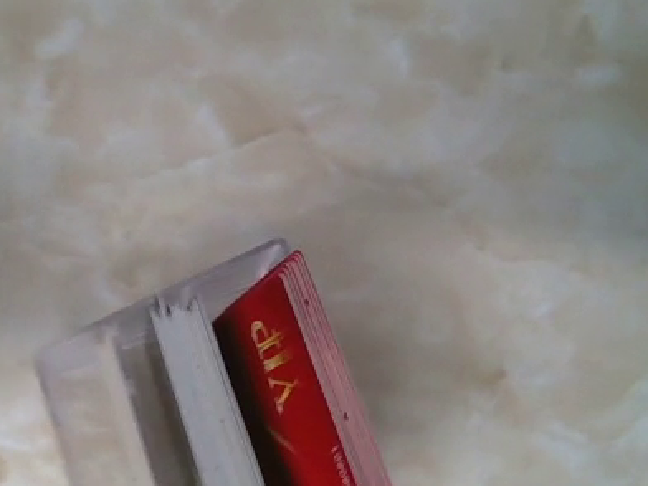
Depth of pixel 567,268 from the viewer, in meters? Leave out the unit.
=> 0.258
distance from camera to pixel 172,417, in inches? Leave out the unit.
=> 7.8
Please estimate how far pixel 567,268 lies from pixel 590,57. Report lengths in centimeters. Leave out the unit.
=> 8.9
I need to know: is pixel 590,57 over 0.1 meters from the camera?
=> Yes.
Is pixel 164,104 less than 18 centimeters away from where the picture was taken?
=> No.
